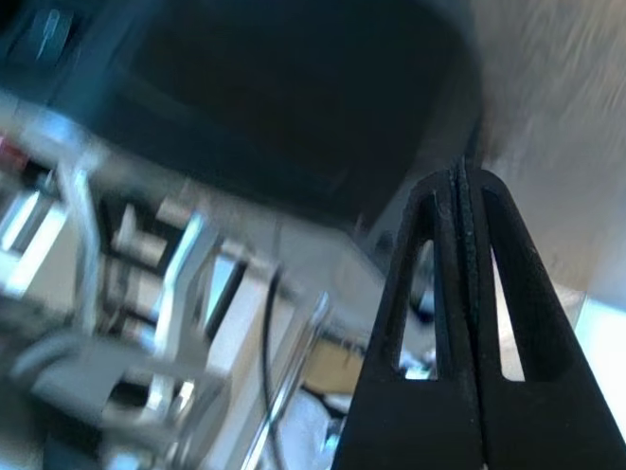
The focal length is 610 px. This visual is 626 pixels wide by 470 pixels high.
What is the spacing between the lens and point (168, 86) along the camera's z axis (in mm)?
289

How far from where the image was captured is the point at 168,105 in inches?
11.30

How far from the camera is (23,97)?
0.879 ft

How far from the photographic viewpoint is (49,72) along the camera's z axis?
273mm

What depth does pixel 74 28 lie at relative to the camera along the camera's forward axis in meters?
0.281
